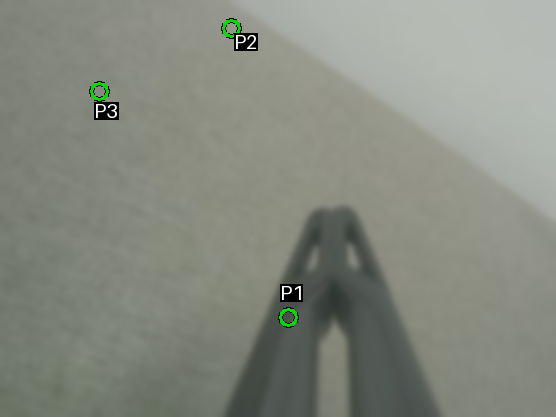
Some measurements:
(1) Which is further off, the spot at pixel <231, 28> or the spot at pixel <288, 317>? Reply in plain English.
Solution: Probably the spot at pixel <231, 28>.
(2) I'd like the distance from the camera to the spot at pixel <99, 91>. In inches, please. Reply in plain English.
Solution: 9.6 inches, roughly.
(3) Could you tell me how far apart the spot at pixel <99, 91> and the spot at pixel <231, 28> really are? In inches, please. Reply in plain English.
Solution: approx 6.9 inches
